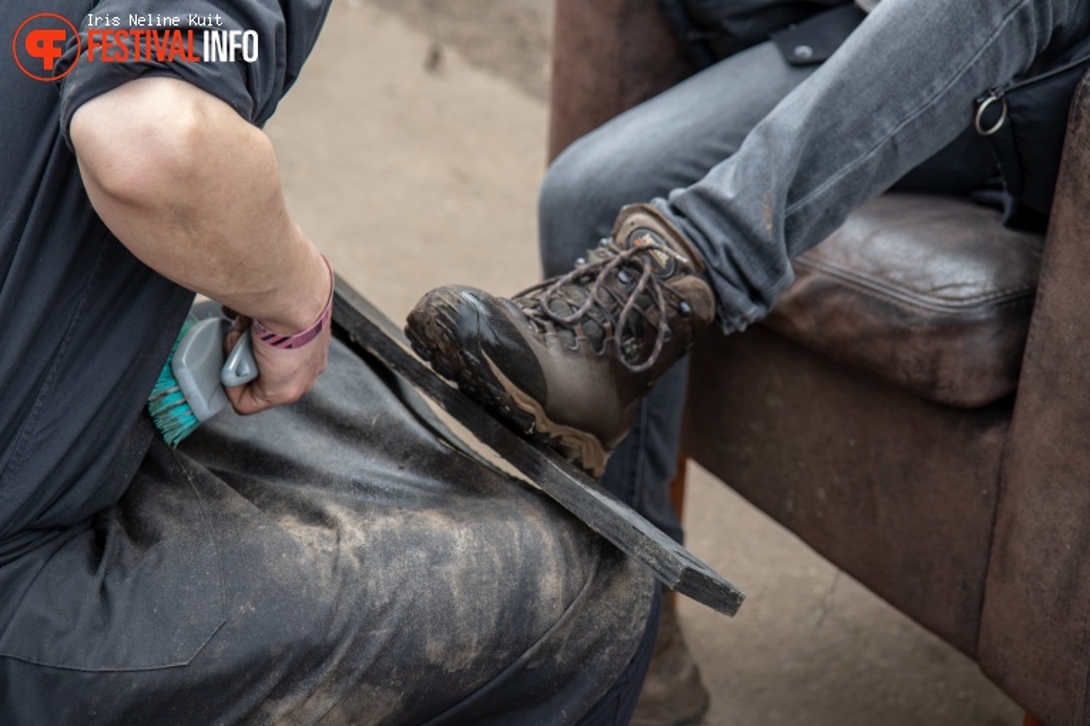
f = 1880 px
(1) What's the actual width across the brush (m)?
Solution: 0.06 m
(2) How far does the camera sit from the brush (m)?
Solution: 1.63 m
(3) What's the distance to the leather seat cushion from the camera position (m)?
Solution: 1.85 m
